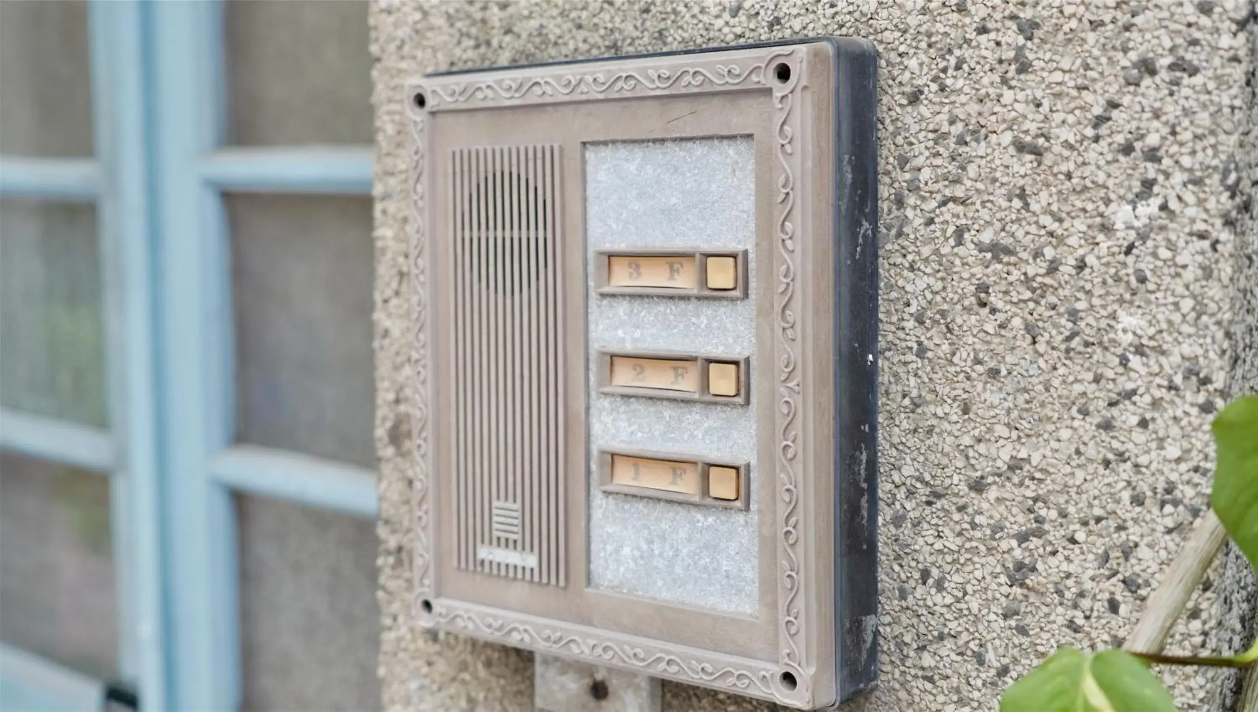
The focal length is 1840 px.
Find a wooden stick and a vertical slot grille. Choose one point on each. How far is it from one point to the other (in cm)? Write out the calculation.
Wooden stick: pixel (1179, 588), depth ≈ 60.7 cm
Vertical slot grille: pixel (507, 364), depth ≈ 74.7 cm
Difference in the image plane ≈ 24.2 cm
Depth difference = 74.7 - 60.7 = 14.0 cm
Total distance = √(difference in the image plane² + depth difference²) = √(24.2² + 14.0²) = 28.0 cm
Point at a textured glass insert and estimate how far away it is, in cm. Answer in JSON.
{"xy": [672, 220], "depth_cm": 69.7}
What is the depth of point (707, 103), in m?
0.68
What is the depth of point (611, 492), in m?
0.72
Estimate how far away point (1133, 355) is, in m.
0.63
